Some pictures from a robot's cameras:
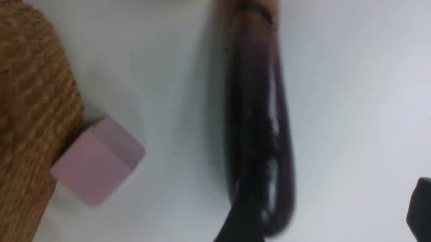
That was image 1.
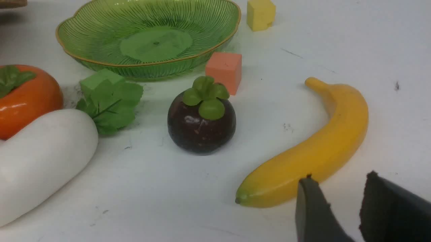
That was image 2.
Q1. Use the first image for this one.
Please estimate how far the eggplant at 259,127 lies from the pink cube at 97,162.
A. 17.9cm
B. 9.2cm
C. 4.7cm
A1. B

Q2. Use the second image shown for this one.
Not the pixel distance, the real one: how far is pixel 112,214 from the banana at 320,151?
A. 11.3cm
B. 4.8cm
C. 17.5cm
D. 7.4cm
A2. C

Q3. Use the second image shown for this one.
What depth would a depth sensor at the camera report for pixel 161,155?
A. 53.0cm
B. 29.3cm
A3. B

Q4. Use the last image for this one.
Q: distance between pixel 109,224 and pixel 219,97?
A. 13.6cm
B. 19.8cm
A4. A

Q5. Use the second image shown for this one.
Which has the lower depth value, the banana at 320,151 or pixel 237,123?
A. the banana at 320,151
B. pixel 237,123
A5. A

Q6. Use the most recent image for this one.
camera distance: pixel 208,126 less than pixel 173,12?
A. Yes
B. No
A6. A

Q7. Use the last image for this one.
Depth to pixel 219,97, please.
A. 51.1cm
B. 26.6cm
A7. B

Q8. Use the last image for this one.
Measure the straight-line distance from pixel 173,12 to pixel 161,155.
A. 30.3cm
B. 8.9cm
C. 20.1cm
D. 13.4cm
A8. A

